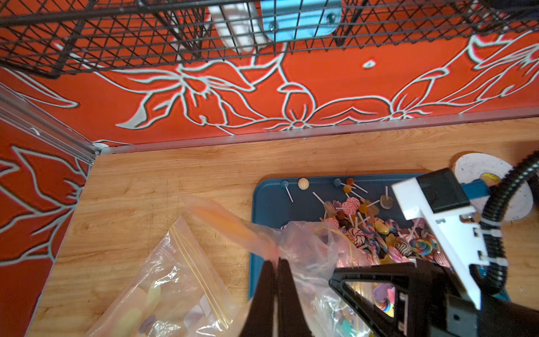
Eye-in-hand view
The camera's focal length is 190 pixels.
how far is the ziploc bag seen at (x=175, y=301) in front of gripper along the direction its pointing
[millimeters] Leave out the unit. 113
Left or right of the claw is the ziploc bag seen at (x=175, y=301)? left
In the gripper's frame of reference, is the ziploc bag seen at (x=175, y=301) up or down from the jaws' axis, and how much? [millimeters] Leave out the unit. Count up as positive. -232
